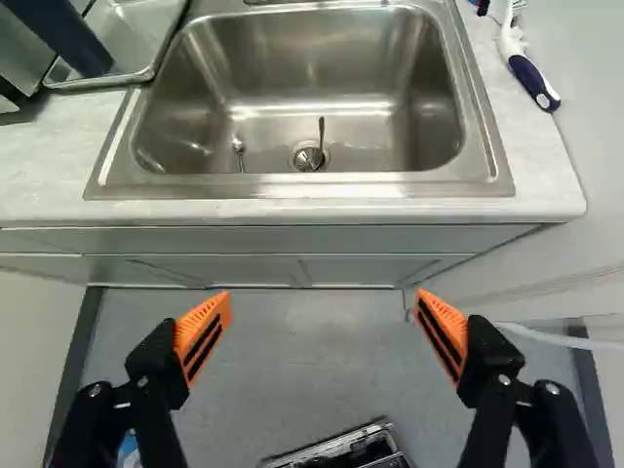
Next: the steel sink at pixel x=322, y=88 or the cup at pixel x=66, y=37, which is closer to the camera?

It's the cup.

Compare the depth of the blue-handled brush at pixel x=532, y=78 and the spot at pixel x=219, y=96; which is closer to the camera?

The blue-handled brush at pixel x=532, y=78, by the look of it.

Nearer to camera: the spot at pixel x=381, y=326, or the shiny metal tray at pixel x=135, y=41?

Going with the shiny metal tray at pixel x=135, y=41.

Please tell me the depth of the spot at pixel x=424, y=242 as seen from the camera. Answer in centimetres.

It's about 42.6 cm away.

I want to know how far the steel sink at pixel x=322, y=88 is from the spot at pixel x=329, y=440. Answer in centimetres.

Approximately 123.0 cm.

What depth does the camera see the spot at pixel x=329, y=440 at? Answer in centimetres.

Roughly 92.0 cm.

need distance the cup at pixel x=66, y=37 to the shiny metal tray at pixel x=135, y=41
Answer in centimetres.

The distance is about 13.3 cm.

